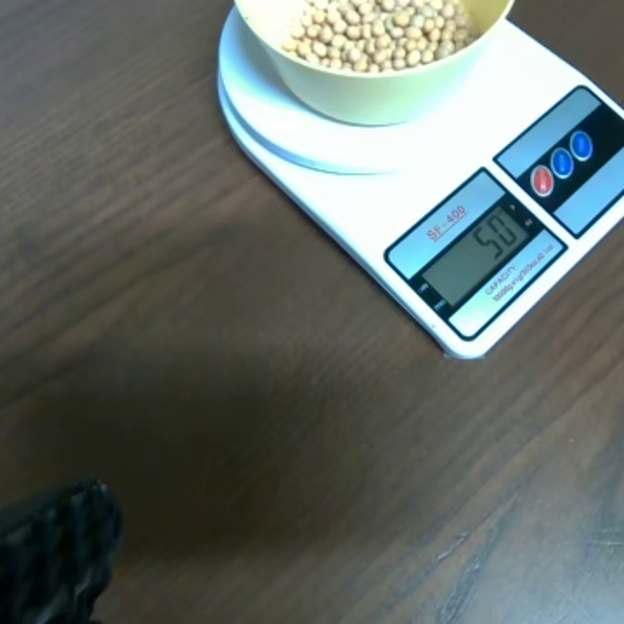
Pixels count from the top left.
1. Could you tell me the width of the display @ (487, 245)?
0.8 in
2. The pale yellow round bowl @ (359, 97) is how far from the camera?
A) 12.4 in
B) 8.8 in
B
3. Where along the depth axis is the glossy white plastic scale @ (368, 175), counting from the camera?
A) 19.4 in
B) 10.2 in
B
